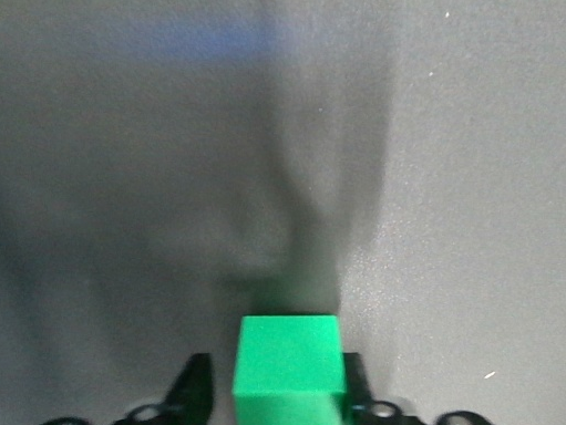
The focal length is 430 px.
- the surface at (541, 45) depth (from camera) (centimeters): 12.6
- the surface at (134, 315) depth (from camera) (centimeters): 16.4
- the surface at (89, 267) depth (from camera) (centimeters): 15.4
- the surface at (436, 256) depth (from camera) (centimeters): 15.7
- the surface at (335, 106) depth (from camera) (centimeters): 13.2
